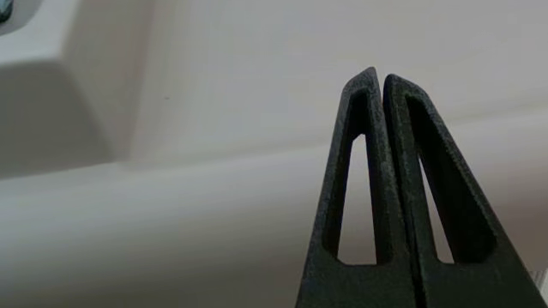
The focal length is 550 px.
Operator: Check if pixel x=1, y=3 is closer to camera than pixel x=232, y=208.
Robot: no
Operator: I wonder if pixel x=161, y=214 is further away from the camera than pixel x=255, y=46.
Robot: no
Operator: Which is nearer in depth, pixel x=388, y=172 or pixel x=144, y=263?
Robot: Pixel x=388, y=172, by the look of it.
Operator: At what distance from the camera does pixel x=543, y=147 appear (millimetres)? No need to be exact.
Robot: Roughly 193 mm from the viewpoint.
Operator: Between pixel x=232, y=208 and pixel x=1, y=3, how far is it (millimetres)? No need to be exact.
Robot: Straight line: 274 mm.
